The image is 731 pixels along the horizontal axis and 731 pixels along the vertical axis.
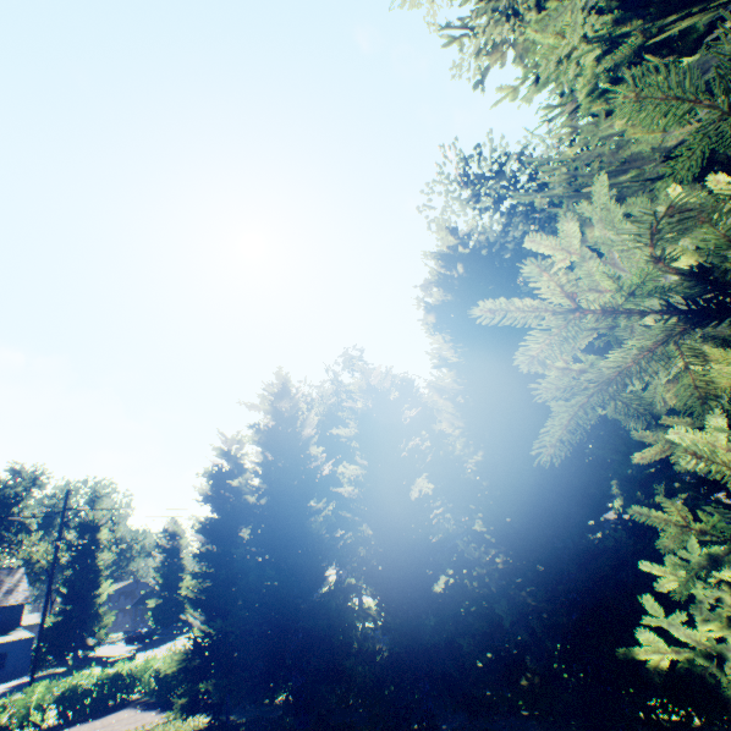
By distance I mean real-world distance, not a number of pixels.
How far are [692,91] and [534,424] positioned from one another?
969cm

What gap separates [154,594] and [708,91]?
305 ft

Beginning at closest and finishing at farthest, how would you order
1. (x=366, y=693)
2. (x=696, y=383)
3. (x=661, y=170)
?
(x=661, y=170)
(x=696, y=383)
(x=366, y=693)

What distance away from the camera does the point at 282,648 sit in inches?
553

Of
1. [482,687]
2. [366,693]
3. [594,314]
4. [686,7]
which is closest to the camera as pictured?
[594,314]

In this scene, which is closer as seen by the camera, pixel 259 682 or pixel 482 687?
pixel 482 687

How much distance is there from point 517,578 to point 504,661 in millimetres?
2450

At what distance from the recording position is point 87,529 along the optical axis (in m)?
46.2

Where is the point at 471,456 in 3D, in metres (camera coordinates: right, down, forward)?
(2.91, 2.50, 10.85)

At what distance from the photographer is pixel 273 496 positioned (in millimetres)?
16957

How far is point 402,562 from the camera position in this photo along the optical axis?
1292 cm

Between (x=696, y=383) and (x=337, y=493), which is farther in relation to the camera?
(x=337, y=493)

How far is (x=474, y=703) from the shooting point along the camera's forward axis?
1124cm

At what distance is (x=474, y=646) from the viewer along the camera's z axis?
11.1 metres

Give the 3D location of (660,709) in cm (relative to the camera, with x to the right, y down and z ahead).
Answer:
(778, 905, 1058)

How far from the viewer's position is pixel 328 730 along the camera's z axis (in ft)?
43.8

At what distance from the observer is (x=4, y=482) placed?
60.5 metres

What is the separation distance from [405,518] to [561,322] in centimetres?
1272

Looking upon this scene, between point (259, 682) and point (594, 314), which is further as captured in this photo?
point (259, 682)

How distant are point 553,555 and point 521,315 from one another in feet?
32.2

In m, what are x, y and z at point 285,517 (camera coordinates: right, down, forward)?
(-3.34, 6.34, 16.45)

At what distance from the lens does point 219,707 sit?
52.0 ft

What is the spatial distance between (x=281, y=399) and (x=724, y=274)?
1813 cm
